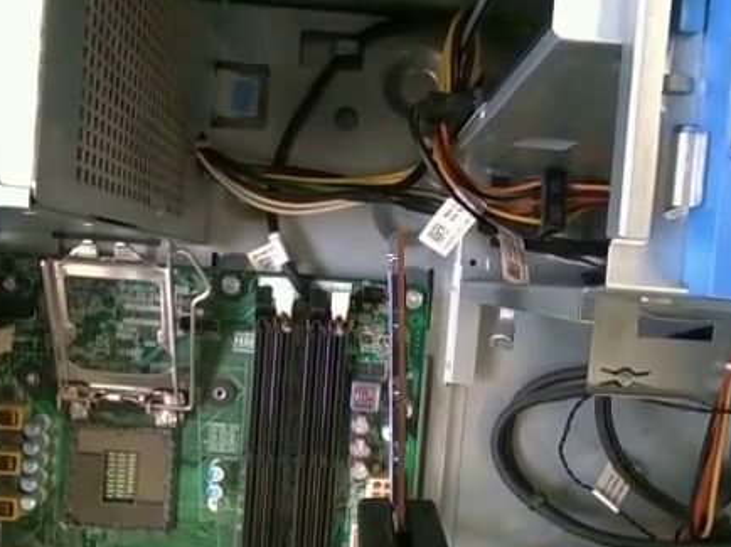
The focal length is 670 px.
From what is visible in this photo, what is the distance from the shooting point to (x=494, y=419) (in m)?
0.279

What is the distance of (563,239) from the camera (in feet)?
0.823

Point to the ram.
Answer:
(398,376)

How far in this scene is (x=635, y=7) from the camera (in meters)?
0.120

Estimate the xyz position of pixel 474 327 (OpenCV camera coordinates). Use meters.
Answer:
(0.044, 0.022, 0.269)

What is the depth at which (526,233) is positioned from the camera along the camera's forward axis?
0.801ft

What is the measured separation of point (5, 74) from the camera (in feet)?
0.393

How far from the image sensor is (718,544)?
0.241m

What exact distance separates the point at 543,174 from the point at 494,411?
101 millimetres

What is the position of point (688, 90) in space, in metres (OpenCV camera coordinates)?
(0.057, -0.032, 0.120)

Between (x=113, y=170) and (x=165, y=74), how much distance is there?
0.053 metres

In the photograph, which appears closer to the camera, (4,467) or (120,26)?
(120,26)

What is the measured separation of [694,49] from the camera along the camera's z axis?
12.1cm

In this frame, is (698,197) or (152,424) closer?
(698,197)

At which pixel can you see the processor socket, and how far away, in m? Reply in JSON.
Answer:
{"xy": [118, 391], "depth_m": 0.254}

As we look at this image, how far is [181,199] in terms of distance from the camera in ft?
0.748

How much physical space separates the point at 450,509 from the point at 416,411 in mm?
46

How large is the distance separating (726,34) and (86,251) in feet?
0.656

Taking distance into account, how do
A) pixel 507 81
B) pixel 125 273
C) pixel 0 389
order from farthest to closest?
pixel 0 389 > pixel 125 273 > pixel 507 81
